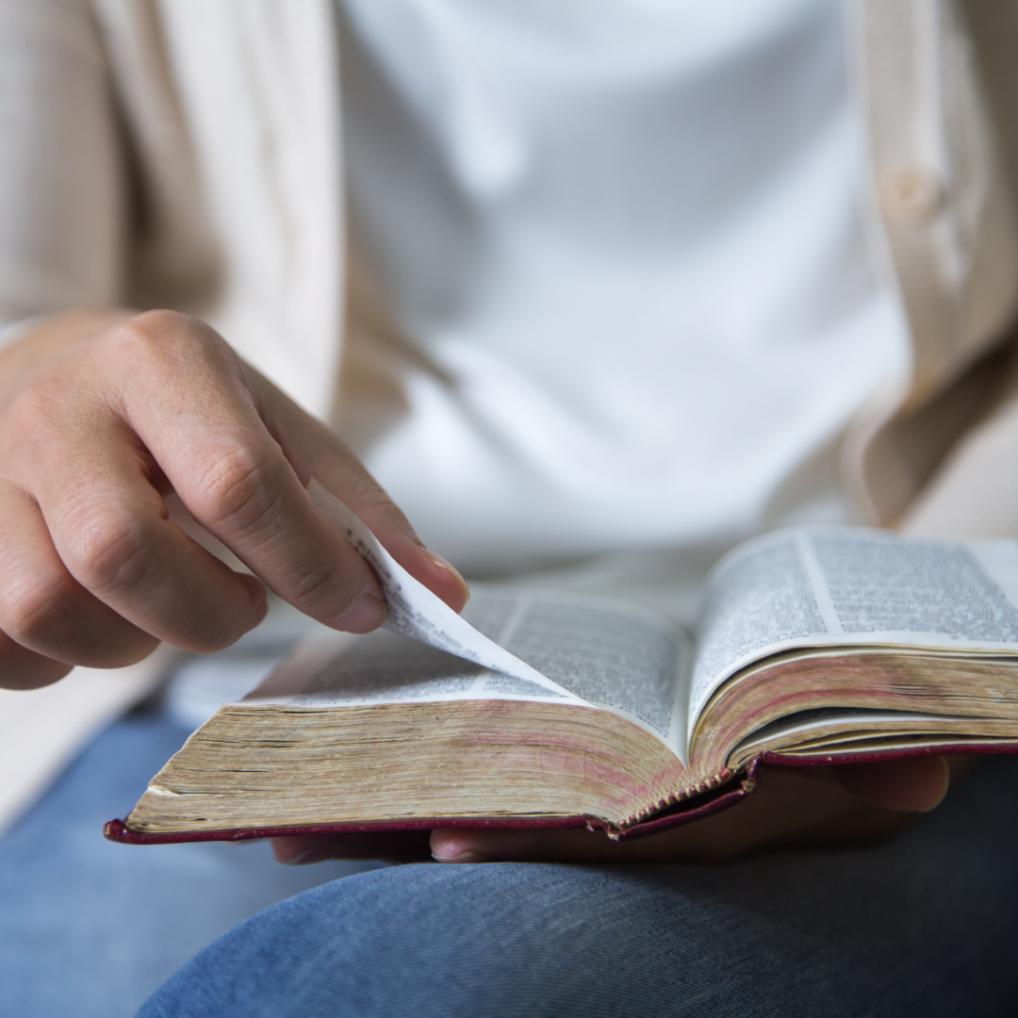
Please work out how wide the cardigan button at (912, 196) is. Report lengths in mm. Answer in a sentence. In reality, the cardigan button at (912, 196) is 20 millimeters wide.
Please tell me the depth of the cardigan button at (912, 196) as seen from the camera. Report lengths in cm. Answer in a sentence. In camera coordinates, the cardigan button at (912, 196) has a depth of 41.2 centimeters.
